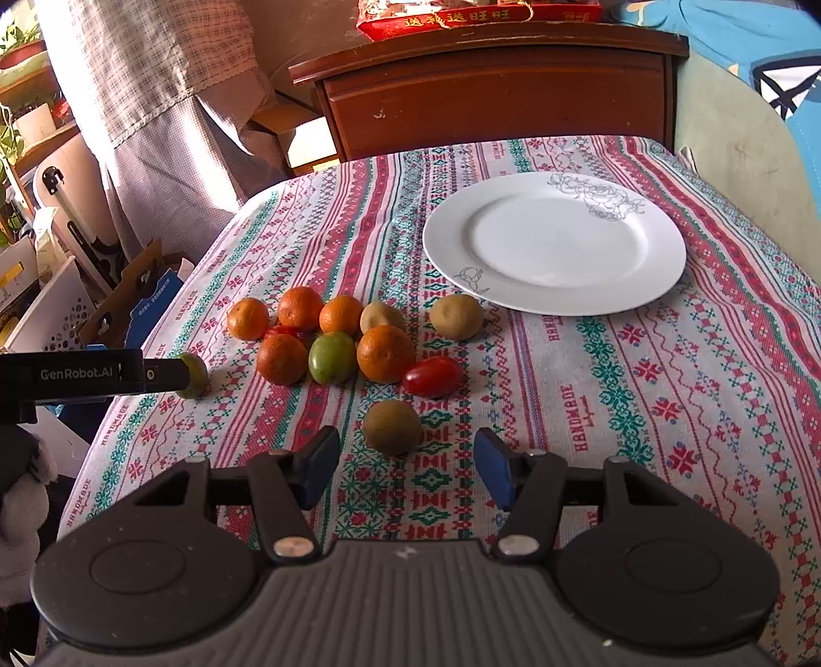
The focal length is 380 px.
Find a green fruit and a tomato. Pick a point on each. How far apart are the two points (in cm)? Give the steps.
Green fruit: pixel (332, 359), depth: about 21.0 cm
Tomato: pixel (437, 376), depth: about 19.2 cm
Difference in the image plane: about 5.7 cm
Depth difference = 21.0 - 19.2 = 1.8 cm
Distance = sqrt(difference in the image plane^2 + depth difference^2) = sqrt(5.7^2 + 1.8^2) = 6.0 cm
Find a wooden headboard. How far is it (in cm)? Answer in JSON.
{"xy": [497, 79], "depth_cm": 36.2}
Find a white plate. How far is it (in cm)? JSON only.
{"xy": [540, 241], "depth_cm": 27.1}
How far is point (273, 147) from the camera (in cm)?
58.4
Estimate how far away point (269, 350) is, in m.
0.219
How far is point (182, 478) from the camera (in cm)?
7.7
